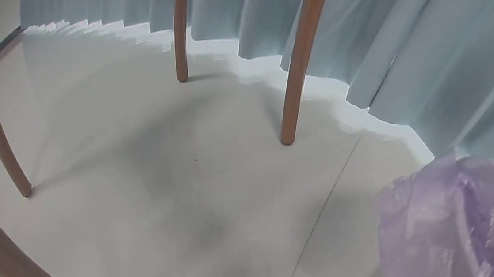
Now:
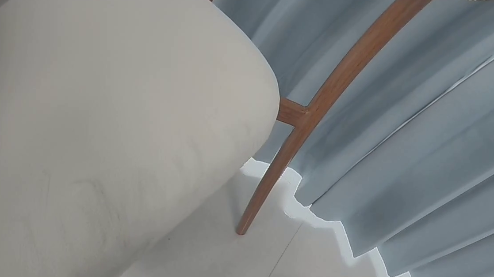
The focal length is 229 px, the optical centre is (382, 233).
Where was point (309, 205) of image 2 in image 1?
[366, 107]
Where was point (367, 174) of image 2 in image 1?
[430, 36]
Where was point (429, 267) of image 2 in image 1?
out of view
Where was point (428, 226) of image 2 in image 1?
out of view
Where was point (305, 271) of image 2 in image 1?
[381, 181]
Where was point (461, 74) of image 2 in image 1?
out of view
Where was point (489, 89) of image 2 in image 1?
out of view
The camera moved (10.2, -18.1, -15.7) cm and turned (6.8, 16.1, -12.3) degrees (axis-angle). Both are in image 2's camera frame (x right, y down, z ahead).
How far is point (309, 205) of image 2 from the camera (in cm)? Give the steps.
Match in image 1: (366, 107)
Lens distortion: too large to triangulate
Depth ≈ 70.2 cm
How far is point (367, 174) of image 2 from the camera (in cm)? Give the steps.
Match in image 1: (430, 36)
Lens distortion: too large to triangulate
Depth ≈ 59.5 cm
